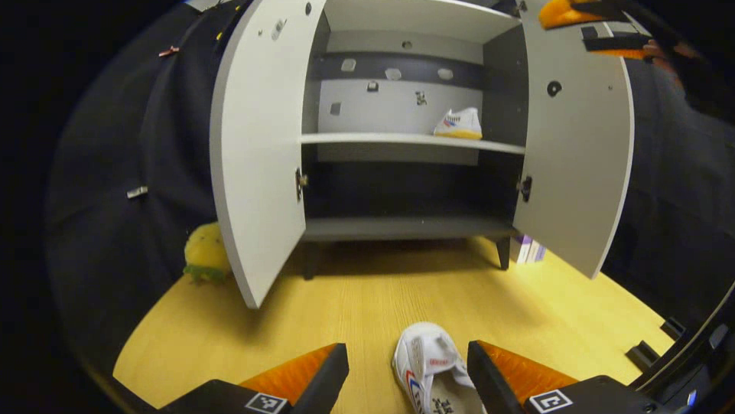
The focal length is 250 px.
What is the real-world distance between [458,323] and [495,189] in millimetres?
407

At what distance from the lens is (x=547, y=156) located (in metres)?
0.355

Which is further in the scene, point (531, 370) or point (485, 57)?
point (485, 57)

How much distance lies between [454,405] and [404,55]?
0.907 metres

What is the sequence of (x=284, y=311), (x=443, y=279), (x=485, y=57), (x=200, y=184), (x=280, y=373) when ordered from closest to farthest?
(x=280, y=373)
(x=284, y=311)
(x=443, y=279)
(x=485, y=57)
(x=200, y=184)

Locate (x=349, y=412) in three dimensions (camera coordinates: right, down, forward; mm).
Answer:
(-39, 290, 205)

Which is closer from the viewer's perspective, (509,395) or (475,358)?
(509,395)

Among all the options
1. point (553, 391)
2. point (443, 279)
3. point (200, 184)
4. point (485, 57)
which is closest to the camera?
point (553, 391)

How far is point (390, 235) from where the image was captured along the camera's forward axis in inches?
18.30

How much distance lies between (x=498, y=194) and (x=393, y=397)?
22.11 inches

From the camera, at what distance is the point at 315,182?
738 mm

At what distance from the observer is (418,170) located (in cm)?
74.3

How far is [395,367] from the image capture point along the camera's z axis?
278 millimetres

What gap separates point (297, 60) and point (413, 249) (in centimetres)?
58.9

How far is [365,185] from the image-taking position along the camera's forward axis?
75.4 centimetres

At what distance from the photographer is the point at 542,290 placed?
42.0 centimetres

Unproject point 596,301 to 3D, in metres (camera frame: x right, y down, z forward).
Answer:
(0.520, 0.236, 0.334)

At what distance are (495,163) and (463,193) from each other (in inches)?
7.90

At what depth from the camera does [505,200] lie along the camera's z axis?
52.4 cm

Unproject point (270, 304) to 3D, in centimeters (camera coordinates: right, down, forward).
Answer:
(-20.6, 21.5, 43.5)

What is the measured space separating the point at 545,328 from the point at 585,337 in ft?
0.298

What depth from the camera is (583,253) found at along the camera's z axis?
0.862 feet

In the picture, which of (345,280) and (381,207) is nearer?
(345,280)
